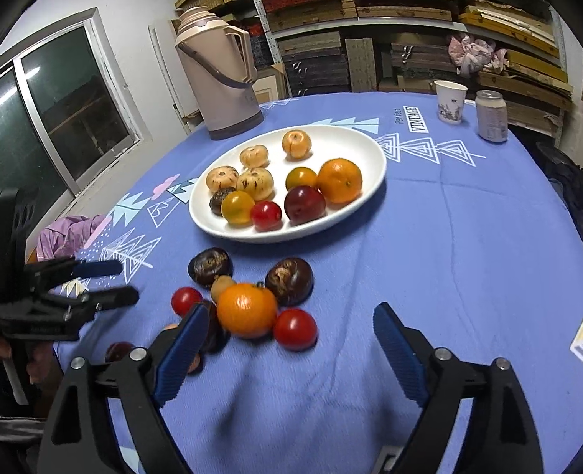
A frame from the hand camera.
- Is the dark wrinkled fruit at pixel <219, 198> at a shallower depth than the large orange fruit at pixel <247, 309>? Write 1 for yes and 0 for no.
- 0
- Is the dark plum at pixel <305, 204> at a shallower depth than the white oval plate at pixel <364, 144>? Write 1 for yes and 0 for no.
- 1
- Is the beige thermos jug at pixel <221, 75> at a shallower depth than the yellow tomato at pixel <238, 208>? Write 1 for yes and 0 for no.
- 0
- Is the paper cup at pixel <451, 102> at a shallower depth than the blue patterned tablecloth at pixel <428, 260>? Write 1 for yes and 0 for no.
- 0
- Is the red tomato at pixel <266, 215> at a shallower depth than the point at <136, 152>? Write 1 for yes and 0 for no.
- 1
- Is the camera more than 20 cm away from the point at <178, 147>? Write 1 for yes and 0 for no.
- 1
